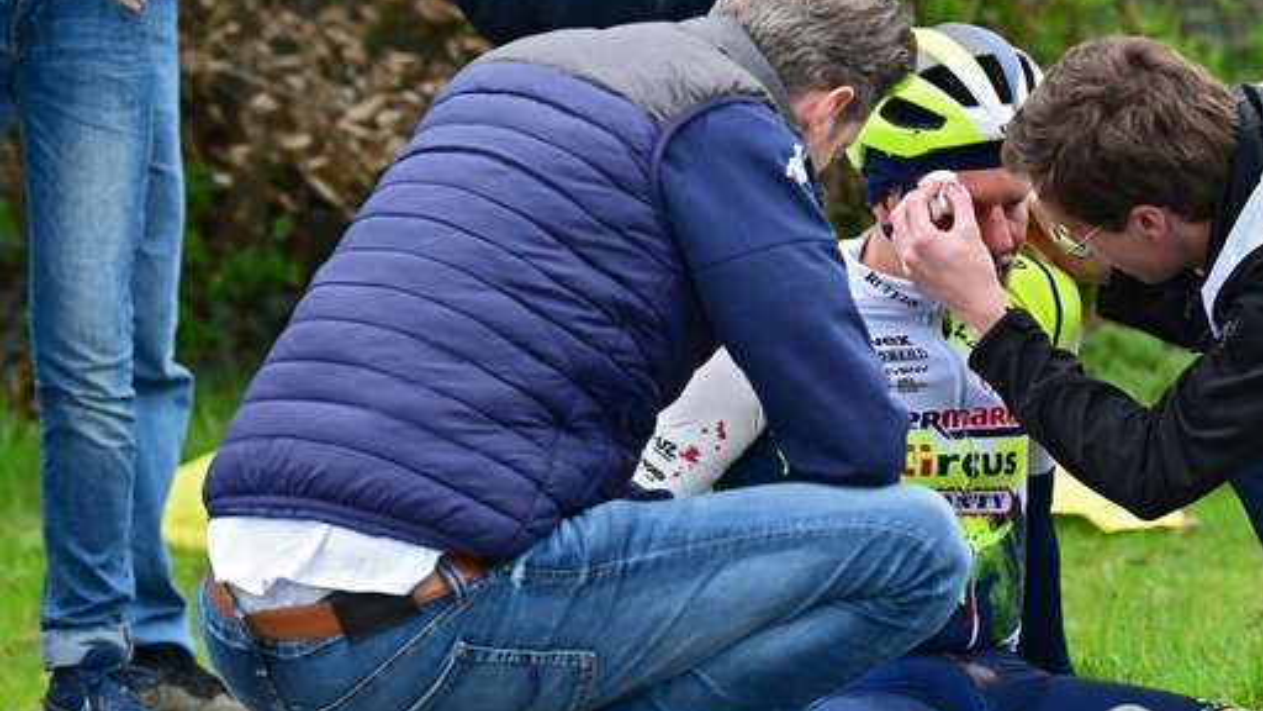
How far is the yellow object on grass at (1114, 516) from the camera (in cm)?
1696.9
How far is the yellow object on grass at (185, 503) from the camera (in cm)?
1654.7
